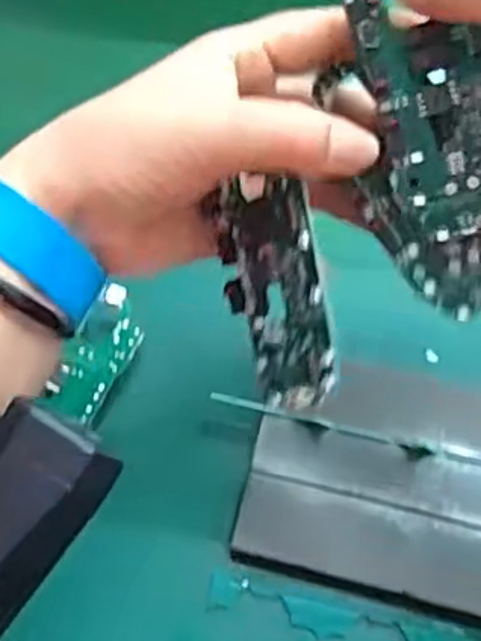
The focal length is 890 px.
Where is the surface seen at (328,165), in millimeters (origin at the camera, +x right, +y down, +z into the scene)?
(26, -47, 266)

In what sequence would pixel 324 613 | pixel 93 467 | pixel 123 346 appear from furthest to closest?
pixel 123 346, pixel 324 613, pixel 93 467

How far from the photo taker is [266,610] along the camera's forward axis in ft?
1.238

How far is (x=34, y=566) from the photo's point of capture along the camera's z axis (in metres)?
0.252

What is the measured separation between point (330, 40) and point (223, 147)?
65 mm

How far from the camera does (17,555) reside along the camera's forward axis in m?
0.245

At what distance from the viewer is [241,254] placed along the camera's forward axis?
0.996 feet

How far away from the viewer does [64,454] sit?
242mm

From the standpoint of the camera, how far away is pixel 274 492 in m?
0.394

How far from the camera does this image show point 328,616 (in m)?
0.376

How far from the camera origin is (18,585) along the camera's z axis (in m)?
0.251

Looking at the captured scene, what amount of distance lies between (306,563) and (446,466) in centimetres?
7.6

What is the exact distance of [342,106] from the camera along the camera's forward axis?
0.322 metres

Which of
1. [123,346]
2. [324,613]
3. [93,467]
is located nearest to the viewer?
[93,467]

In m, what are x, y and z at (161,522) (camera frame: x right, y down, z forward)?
(-0.035, 0.088, 0.396)

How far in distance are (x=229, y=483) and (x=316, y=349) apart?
140 mm

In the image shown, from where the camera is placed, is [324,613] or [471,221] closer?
[471,221]

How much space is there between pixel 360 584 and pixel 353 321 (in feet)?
0.408

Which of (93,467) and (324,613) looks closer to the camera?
(93,467)

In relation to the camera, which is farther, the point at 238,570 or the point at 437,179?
the point at 238,570

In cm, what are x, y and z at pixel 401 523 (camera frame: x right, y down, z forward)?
(6.8, 8.6, 39.2)

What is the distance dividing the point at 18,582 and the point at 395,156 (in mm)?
174

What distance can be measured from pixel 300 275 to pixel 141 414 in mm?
157
